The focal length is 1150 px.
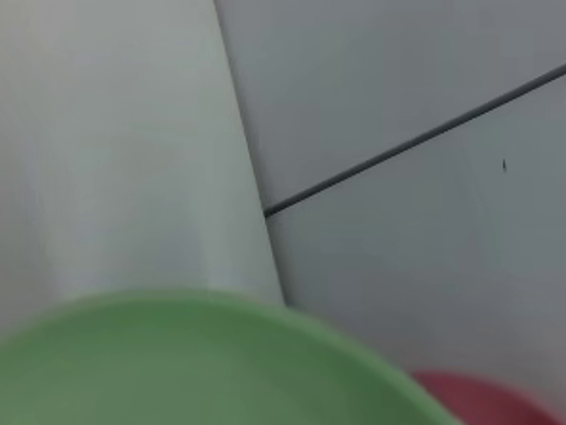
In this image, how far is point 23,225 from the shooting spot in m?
0.454

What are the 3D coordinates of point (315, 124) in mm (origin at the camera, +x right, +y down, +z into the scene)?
(14, -39, 516)

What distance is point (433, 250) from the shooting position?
1.536 feet

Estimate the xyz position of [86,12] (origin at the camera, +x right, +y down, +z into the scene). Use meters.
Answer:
(-0.085, -0.087, 0.512)

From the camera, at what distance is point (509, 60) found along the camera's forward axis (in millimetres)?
436

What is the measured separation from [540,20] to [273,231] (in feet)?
0.567

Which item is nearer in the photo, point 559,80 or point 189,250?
point 559,80

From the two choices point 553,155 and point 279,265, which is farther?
point 279,265

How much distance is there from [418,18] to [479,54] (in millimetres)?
35

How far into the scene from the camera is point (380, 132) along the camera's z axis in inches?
19.13

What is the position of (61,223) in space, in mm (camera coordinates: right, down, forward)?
(-88, 5, 466)

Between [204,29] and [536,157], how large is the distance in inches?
7.59

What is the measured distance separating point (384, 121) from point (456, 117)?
0.127ft

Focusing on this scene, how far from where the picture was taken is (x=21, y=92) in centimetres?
47.6

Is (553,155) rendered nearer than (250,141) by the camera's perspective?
Yes

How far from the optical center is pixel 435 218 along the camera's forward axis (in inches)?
18.37

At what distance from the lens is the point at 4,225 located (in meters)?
0.449

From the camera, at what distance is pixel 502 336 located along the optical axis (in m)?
0.445

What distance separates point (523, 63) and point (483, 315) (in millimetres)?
99

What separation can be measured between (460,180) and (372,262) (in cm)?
6.0

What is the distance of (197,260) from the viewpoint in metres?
0.505
